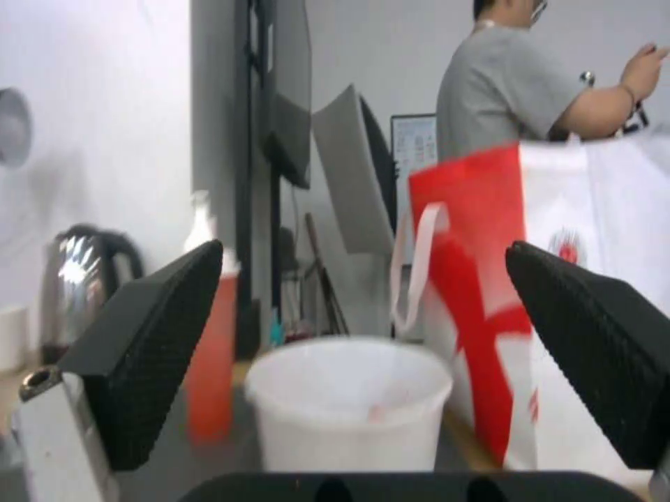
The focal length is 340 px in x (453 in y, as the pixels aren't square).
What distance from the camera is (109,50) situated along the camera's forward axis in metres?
0.857

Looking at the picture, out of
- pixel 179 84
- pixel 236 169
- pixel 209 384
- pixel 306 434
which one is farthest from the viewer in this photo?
pixel 236 169

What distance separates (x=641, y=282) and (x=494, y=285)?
143 mm

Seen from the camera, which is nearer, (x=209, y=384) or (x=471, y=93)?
(x=209, y=384)

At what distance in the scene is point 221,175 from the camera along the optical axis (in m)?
1.029

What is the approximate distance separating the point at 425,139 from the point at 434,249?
101.10 inches

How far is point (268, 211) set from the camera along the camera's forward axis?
1431 mm

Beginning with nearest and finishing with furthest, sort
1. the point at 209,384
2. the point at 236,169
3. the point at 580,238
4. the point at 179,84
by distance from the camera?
the point at 580,238
the point at 209,384
the point at 179,84
the point at 236,169

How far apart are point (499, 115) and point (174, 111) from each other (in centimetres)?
91.7

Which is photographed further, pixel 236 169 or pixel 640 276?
pixel 236 169

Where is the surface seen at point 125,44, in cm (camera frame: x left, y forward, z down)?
(54.5, 85.7, -39.4)

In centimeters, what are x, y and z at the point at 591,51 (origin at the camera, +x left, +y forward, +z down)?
(-215.3, 284.4, -126.0)

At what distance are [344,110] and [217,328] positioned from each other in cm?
144.0

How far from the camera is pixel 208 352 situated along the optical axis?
44.1 centimetres

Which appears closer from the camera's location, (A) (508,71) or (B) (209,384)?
(B) (209,384)

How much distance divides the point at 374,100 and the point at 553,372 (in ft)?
9.546

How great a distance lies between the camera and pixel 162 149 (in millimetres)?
863

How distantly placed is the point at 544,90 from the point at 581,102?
3.70 inches

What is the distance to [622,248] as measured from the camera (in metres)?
0.333

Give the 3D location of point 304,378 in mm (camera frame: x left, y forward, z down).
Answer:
(46, 467, 134)

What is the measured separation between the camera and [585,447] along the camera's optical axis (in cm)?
32.2

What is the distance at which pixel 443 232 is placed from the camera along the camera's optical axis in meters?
0.389

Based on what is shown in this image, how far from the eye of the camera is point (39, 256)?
87.1 centimetres
